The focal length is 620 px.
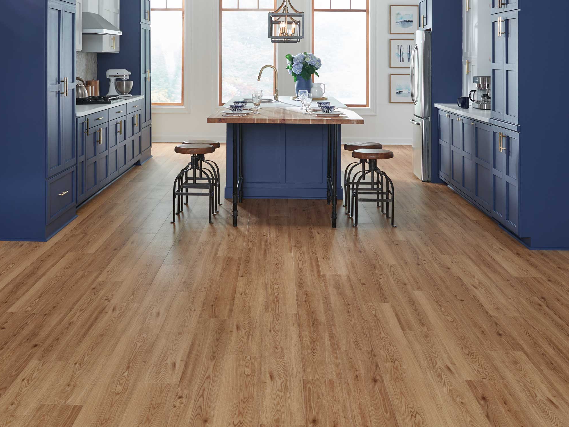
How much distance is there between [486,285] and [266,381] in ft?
5.70

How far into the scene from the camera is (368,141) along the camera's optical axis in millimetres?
10402

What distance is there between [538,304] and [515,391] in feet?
3.53

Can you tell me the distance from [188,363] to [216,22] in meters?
8.24

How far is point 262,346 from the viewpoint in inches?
112

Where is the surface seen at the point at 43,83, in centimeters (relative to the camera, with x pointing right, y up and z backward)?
(-174, 94, -445)

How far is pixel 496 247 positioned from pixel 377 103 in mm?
6070

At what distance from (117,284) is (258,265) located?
0.92m

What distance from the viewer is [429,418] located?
2.24 metres

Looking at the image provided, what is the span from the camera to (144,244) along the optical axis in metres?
4.53

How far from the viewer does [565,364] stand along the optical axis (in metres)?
2.65

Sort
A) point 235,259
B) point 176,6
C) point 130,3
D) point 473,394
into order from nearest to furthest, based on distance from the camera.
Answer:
point 473,394 → point 235,259 → point 130,3 → point 176,6

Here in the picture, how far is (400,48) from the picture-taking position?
997 cm

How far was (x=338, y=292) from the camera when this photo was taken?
3.55 metres

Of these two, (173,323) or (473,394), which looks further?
(173,323)

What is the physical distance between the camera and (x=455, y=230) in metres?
4.96

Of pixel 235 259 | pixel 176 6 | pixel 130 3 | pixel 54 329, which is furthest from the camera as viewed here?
pixel 176 6

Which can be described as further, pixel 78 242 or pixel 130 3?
pixel 130 3

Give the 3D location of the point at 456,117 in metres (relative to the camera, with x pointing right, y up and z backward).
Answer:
(1.70, 0.95, -6.10)

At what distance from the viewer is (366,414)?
7.43 feet

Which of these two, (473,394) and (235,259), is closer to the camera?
(473,394)

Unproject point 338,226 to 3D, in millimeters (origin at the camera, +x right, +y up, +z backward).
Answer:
(448, -110, -5112)

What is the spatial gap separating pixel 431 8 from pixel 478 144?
7.22ft
